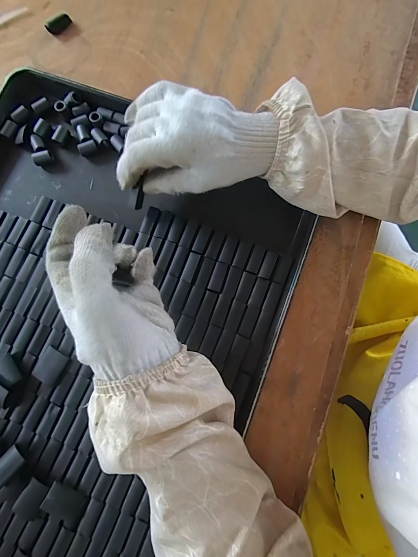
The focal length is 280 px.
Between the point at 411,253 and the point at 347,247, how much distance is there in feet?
0.744

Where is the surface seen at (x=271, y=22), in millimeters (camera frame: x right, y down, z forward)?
(82, -334, 361)

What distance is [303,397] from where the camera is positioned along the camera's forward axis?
28.4 centimetres

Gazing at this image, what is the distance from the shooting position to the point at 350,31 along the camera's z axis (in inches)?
13.78

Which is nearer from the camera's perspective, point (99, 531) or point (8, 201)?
point (99, 531)

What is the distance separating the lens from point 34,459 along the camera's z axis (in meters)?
0.260

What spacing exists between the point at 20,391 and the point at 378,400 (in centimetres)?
34.8

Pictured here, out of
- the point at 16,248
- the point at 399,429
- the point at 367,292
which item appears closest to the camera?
the point at 399,429

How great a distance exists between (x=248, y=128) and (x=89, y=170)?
0.652ft

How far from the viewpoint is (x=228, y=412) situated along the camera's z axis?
0.798ft

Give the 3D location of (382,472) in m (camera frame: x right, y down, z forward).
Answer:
(0.141, 0.159, 0.225)

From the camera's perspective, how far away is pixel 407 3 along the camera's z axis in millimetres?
359

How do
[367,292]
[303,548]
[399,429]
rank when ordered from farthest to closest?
[367,292] → [303,548] → [399,429]

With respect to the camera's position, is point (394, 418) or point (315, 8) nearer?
point (394, 418)

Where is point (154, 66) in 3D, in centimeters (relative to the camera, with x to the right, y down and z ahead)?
(-7.0, -27.1, 35.4)

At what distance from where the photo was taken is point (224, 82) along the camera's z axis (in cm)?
34.5

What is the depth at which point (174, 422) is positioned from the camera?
175 mm

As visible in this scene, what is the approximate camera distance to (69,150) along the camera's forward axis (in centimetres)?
33.8

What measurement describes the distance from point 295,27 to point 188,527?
1.744ft

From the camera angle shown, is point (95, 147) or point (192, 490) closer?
point (192, 490)

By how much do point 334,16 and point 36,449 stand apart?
0.603 m

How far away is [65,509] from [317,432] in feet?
0.831

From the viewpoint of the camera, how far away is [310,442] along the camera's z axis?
283 millimetres
